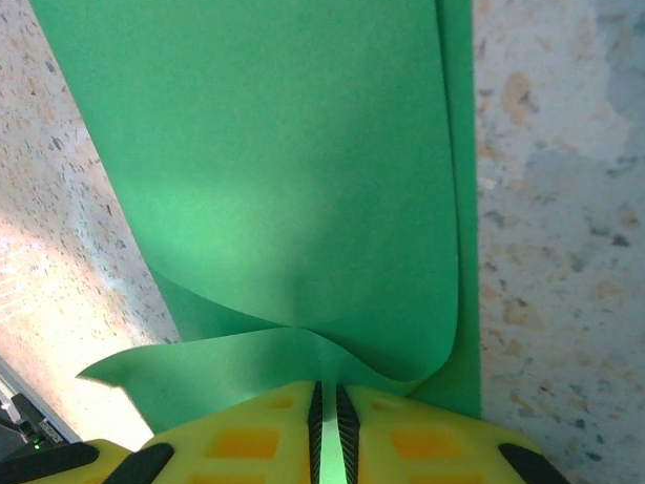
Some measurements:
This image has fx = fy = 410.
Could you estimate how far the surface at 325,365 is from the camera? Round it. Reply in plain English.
In this image, the depth of the surface at 325,365 is roughly 9 centimeters.

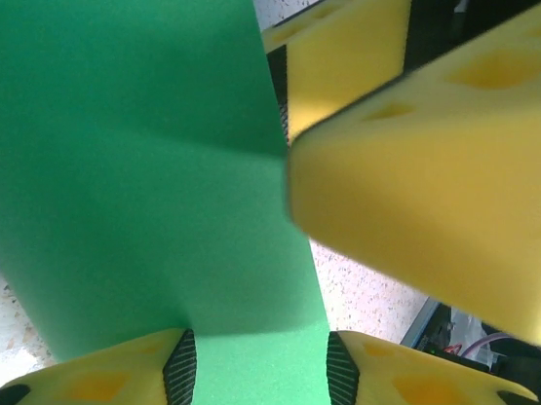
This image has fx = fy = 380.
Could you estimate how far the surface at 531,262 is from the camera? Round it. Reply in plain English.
In this image, the depth of the surface at 531,262 is roughly 5 centimeters.

